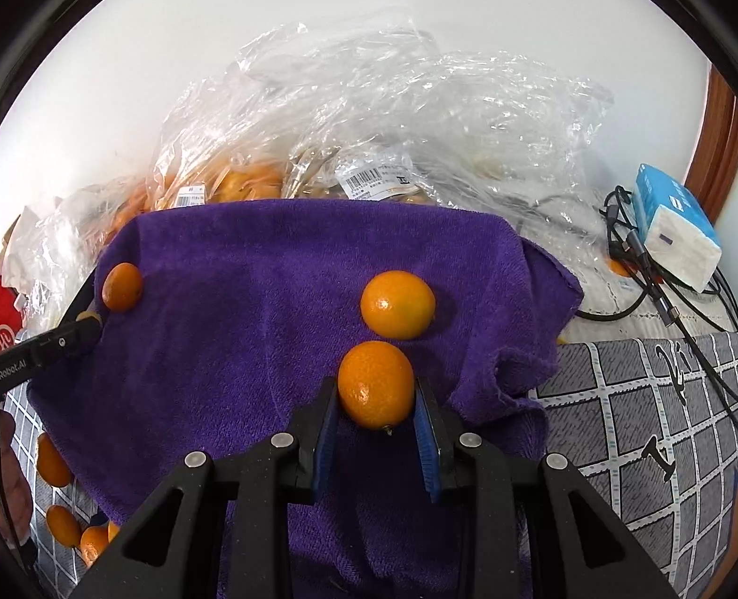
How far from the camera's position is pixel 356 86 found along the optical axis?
8.02 inches

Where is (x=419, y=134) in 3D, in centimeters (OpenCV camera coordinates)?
(3.8, -12.7, 19.4)

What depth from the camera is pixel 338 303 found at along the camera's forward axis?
0.522 ft

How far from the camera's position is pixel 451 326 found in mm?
141

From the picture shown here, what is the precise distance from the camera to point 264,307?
0.162 meters

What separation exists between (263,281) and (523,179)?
0.219m

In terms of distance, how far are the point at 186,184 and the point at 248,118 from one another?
8.9cm

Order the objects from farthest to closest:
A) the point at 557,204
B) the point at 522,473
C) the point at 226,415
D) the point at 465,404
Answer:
the point at 557,204
the point at 226,415
the point at 465,404
the point at 522,473

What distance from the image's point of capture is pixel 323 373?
0.133 metres

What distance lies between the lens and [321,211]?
17.2 centimetres

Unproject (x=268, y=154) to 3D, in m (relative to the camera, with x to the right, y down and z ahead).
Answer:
(-0.094, -0.136, 0.235)

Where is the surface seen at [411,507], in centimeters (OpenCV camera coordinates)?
(1.6, 8.2, 9.2)

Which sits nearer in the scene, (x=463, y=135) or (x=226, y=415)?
(x=226, y=415)

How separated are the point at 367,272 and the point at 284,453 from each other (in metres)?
0.117

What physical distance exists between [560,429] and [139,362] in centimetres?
24.8

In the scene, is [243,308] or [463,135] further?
[463,135]

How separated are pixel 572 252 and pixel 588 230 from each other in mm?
37

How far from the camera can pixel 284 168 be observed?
0.763 feet

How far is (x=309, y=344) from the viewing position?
144mm

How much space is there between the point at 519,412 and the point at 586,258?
0.160 meters

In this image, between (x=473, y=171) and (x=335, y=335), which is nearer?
(x=335, y=335)

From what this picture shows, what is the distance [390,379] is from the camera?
0.338ft

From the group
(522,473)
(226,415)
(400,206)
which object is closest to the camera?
(522,473)
